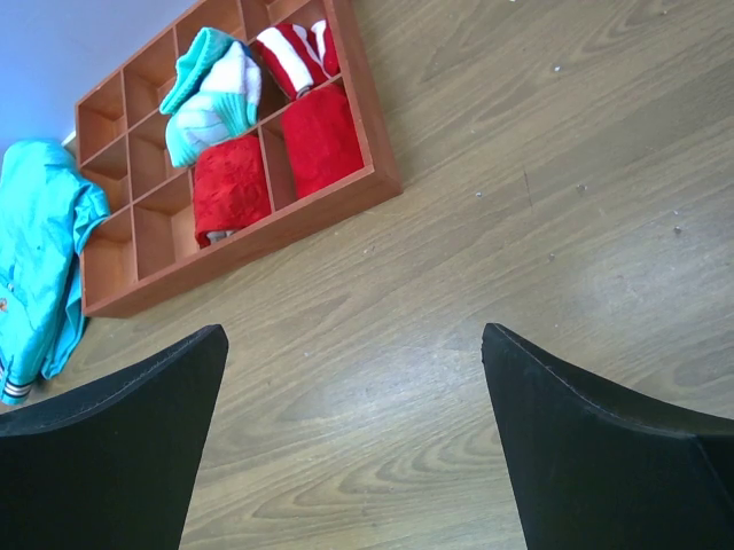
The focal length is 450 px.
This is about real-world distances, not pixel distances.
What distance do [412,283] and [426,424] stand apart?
4.01 inches

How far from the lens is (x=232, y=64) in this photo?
0.352 m

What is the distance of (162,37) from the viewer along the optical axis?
464 mm

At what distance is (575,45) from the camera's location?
307mm

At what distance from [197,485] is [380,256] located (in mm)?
272

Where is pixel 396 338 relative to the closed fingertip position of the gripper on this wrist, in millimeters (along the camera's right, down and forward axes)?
(26, 26, 189)

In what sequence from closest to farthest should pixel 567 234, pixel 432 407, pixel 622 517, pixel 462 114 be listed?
pixel 622 517
pixel 567 234
pixel 432 407
pixel 462 114

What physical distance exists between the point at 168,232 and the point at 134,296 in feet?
0.250

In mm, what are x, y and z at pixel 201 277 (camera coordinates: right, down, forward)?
(-161, 0, 428)

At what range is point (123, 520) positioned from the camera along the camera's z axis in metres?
0.088

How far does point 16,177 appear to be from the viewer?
0.582 meters

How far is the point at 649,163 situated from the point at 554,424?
0.250 meters

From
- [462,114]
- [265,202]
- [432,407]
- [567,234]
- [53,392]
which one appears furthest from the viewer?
[53,392]

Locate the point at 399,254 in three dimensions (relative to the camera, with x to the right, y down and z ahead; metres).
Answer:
(0.023, -0.017, 0.348)

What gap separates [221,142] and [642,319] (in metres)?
0.342

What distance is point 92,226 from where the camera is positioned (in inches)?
18.03

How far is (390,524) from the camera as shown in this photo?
31.9 cm

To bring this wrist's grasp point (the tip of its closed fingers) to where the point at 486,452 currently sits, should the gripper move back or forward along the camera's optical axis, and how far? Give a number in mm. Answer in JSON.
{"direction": "forward", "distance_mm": 147}

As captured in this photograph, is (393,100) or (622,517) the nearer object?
(622,517)

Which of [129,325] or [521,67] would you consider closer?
[521,67]

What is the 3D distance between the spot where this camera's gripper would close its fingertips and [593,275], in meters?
0.198

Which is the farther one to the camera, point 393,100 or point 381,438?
point 393,100

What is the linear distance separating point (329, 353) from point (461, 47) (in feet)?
0.863

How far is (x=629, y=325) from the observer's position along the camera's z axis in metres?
0.268

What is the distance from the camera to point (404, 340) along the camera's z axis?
335mm

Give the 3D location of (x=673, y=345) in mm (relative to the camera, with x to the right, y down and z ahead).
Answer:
(174, 39, 256)

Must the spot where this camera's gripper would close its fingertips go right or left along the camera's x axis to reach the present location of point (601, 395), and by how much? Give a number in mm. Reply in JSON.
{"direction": "right", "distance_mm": 50}
